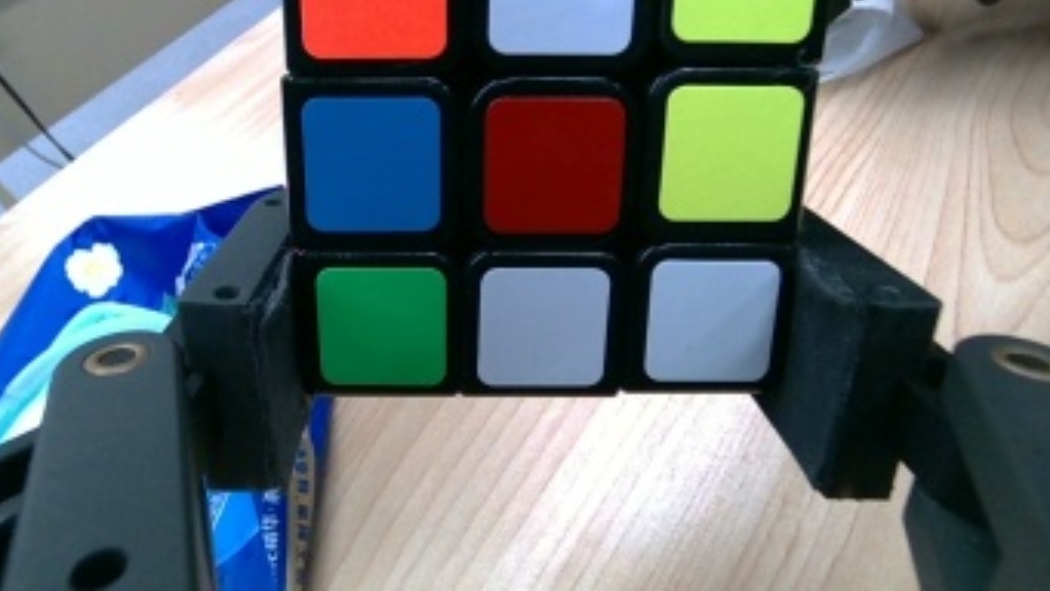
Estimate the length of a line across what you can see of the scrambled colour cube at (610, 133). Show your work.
Real span ≈ 6.1 cm
Edge pixels: (286, 136), (806, 132)
Span in the image = √((806 − 286)² + (136 − 132)²) = 520 px
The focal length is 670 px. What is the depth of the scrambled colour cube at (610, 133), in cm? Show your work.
Distance from the camera = focal length × real span ÷ span in the image = 670 × 6.1 ÷ 520 = 7.9 cm
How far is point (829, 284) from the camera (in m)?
0.075
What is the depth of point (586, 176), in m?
0.079
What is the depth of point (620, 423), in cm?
18.6
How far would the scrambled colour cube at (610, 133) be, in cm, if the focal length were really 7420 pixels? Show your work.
Distance from the camera = focal length × real span ÷ span in the image = 7420 × 6.1 ÷ 520 = 87.0 cm
